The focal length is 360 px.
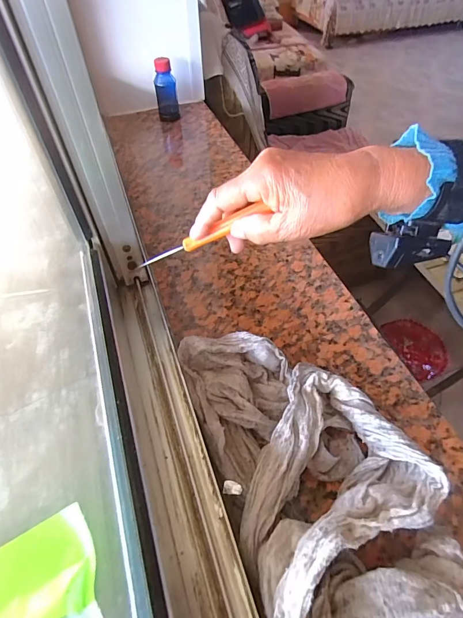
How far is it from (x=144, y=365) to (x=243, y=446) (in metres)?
0.118

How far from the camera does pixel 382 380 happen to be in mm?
346

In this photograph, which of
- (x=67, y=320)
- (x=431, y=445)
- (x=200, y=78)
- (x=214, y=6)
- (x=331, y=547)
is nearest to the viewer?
(x=331, y=547)

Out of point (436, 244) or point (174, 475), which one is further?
point (436, 244)

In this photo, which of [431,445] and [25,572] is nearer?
[25,572]

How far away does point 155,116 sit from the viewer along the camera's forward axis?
28.46 inches

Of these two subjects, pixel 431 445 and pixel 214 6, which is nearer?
pixel 431 445

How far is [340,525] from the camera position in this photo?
0.708 feet

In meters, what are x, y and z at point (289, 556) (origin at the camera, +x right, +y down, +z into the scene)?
(0.036, 0.152, 0.220)

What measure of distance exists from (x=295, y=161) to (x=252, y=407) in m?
0.200

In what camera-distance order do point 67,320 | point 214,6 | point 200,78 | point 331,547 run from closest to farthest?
point 331,547
point 67,320
point 200,78
point 214,6

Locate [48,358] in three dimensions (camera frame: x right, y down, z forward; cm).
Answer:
(-18.7, 5.0, 36.5)

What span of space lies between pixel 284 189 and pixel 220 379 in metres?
0.167

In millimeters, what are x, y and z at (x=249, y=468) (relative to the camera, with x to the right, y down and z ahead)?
(15, 130, 291)

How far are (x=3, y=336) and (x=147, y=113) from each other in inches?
22.07

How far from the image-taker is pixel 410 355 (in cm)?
127.3

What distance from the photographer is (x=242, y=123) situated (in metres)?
0.918

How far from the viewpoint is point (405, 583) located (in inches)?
8.56

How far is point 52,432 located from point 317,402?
23.3 centimetres

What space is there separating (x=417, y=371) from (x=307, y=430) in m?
1.143

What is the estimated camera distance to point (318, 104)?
56.10 inches

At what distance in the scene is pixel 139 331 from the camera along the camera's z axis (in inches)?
14.40

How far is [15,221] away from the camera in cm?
52.4
